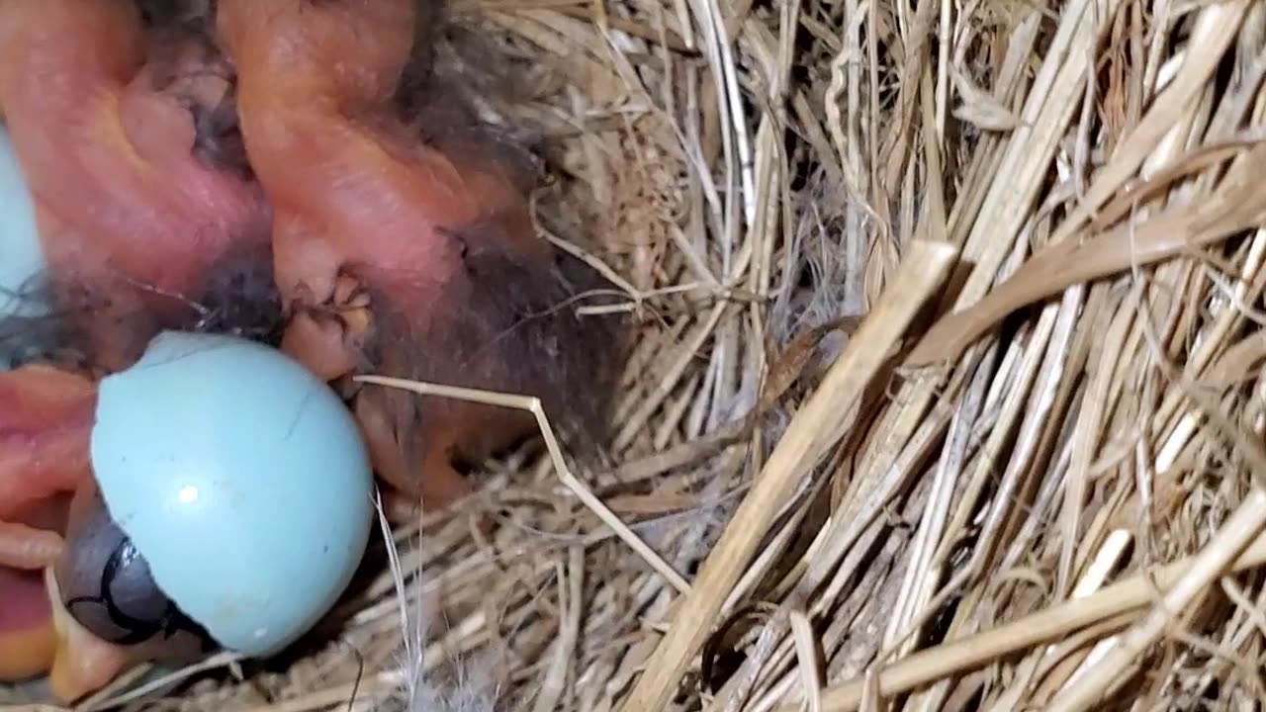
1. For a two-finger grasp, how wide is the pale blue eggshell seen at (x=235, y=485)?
1.7 cm
